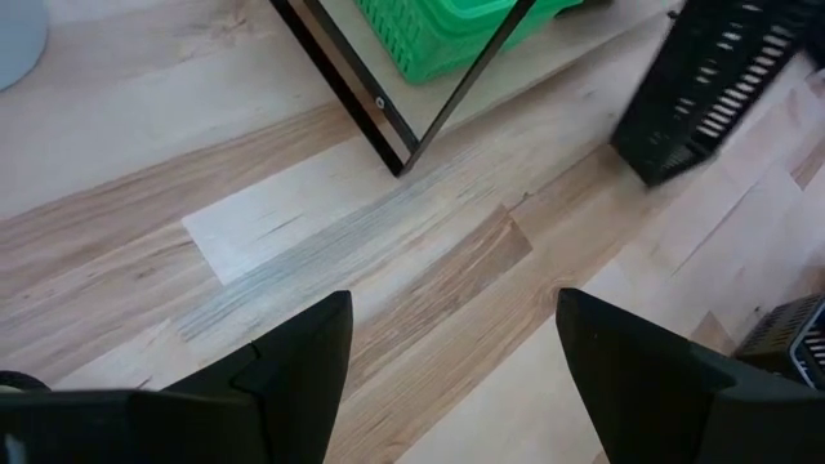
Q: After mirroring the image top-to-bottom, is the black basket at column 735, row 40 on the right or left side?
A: right
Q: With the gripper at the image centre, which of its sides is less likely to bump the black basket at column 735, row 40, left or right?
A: left
